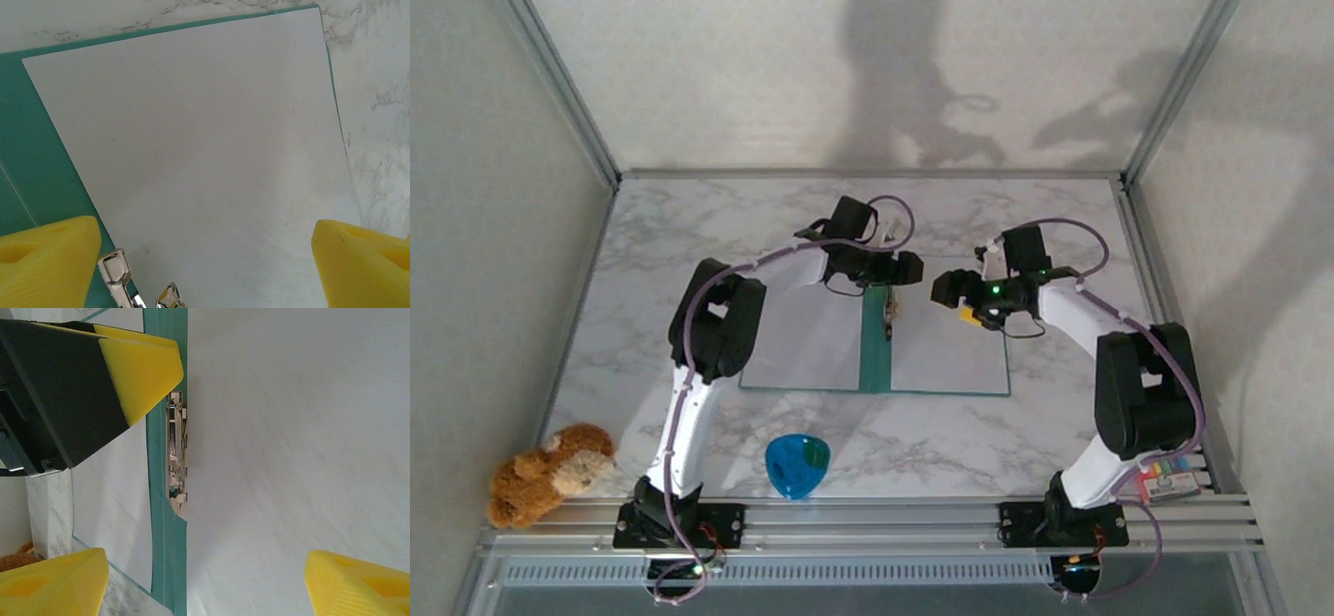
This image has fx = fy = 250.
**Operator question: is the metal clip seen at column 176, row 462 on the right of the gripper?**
No.

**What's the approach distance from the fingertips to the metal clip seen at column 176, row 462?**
11.7 cm.

